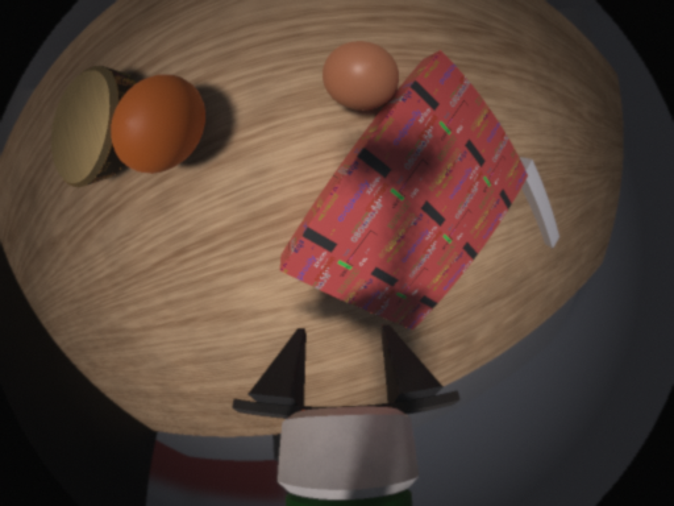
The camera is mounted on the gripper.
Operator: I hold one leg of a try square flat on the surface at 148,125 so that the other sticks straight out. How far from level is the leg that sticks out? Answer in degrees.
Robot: Roughly 65 deg.
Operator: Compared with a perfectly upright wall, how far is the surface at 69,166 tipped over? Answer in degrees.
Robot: Roughly 90 deg.
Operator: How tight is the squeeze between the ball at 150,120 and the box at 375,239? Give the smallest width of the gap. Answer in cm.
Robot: Roughly 8.1 cm.
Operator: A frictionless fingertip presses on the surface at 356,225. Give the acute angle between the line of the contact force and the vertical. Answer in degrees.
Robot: Roughly 0 deg.
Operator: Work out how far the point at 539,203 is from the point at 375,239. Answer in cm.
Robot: Roughly 20.2 cm.
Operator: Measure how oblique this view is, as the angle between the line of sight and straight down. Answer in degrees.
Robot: Roughly 28 deg.
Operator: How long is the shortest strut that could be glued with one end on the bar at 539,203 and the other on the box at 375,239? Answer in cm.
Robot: Roughly 0.6 cm.
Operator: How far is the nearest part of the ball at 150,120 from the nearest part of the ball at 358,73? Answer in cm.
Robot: Roughly 6.6 cm.
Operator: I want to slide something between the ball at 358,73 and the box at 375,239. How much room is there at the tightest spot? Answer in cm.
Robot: Roughly 0.4 cm.
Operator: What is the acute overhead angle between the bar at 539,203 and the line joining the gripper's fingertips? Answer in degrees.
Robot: Roughly 37 deg.
